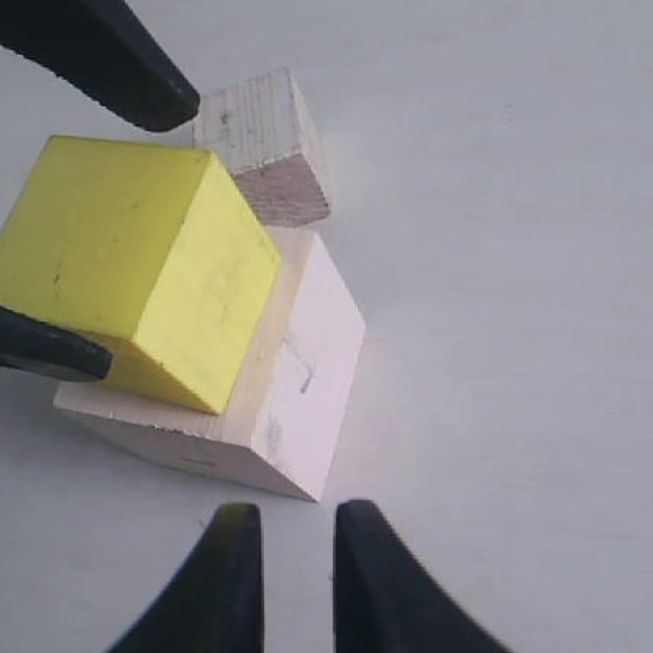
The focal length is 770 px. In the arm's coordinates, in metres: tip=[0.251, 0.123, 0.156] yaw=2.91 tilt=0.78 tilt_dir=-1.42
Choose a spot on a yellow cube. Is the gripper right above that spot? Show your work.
Yellow cube: at (132, 246)
Spot straight below the gripper: (454, 607)
Offset right in the image ≈ -0.064 m
Offset up in the image ≈ 0.089 m
Image right, in the arm's axes = (cos(yaw), sin(yaw)) = (cos(2.91), sin(2.91)) = (-0.973, 0.230)
Image up, in the arm's axes = (-sin(yaw), cos(yaw)) = (-0.230, -0.973)
Move = offset right * image right + offset up * image up = -0.064 * (-0.973, 0.230) + 0.089 * (-0.230, -0.973) = (0.042, -0.101) m
New position = tip + move = (0.251, 0.123) + (0.042, -0.101) = (0.293, 0.022) m
Distance to move = sqrt(0.042^2 + (-0.101)^2) = 0.109 m
Lined up (within 0.02 m)? 0.109 >= 0.02, so no
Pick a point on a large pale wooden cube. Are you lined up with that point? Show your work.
Large pale wooden cube: at (275, 436)
Spot straight below the gripper: (454, 607)
Offset right in the image ≈ -0.048 m
Offset up in the image ≈ 0.052 m
Image right, in the arm's axes = (cos(yaw), sin(yaw)) = (cos(2.91), sin(2.91)) = (-0.973, 0.230)
Image up, in the arm's axes = (-sin(yaw), cos(yaw)) = (-0.230, -0.973)
Move = offset right * image right + offset up * image up = -0.048 * (-0.973, 0.230) + 0.052 * (-0.230, -0.973) = (0.035, -0.062) m
New position = tip + move = (0.251, 0.123) + (0.035, -0.062) = (0.286, 0.061) m
Distance to move = sqrt(0.035^2 + (-0.062)^2) = 0.071 m
Lined up (within 0.02 m)? 0.071 >= 0.02, so no
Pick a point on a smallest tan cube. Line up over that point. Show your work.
Smallest tan cube: at (253, 124)
Spot straight below the gripper: (454, 607)
Offset right in the image ≈ -0.069 m
Offset up in the image ≈ 0.198 m
Image right, in the arm's axes = (cos(yaw), sin(yaw)) = (cos(2.91), sin(2.91)) = (-0.973, 0.230)
Image up, in the arm's axes = (-sin(yaw), cos(yaw)) = (-0.230, -0.973)
Move = offset right * image right + offset up * image up = -0.069 * (-0.973, 0.230) + 0.198 * (-0.230, -0.973) = (0.022, -0.209) m
New position = tip + move = (0.251, 0.123) + (0.022, -0.209) = (0.273, -0.086) m
Distance to move = sqrt(0.022^2 + (-0.209)^2) = 0.210 m
Already lined up (within 0.02 m)? 0.210 >= 0.02, so no
